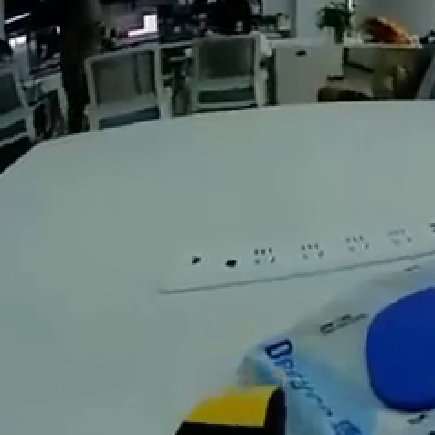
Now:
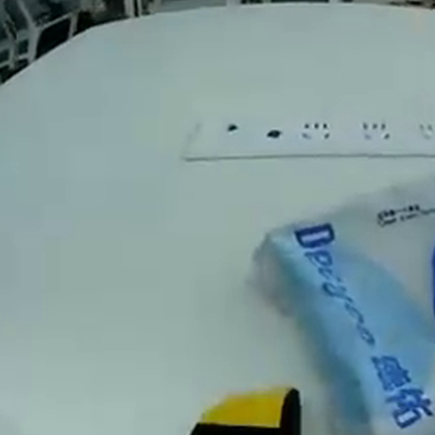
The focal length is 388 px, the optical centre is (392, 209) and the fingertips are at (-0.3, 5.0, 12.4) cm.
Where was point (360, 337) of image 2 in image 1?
[321, 412]
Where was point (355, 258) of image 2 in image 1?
[310, 360]
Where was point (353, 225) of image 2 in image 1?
[305, 337]
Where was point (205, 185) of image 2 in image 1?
[183, 315]
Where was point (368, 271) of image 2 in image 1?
[320, 368]
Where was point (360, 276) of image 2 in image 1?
[316, 372]
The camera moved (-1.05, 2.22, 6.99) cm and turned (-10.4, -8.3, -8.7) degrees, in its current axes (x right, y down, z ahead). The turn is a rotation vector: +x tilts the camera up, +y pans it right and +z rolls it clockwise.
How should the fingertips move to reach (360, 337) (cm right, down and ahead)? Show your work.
In image 1: (321, 412)
Lens distortion: too large to triangulate
Estimated depth: about 13.3 cm
Right of the camera: about -1.1 cm
Down from the camera: about 4.6 cm
Offset = (right, down, depth) - fingertips = (-1.1, 4.6, 13.3) - (-0.3, 5.0, 12.4) = (-0.8, -0.4, 0.9) cm
Between the fingers? maybe
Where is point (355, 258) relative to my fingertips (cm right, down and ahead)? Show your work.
In image 1: (310, 360)
Lens distortion: too large to triangulate
Estimated depth: about 16.2 cm
Right of the camera = (x - centre x) * depth / focal length = (355 - 392) * 16.2 / 388 = -1.5 cm
Down from the camera = (y - centre y) * depth / focal length = (258 - 209) * 16.2 / 388 = 2.0 cm
Offset = (right, down, depth) - fingertips = (-1.5, 2.0, 16.2) - (-0.3, 5.0, 12.4) = (-1.2, -3.0, 3.8) cm
Between the fingers? no
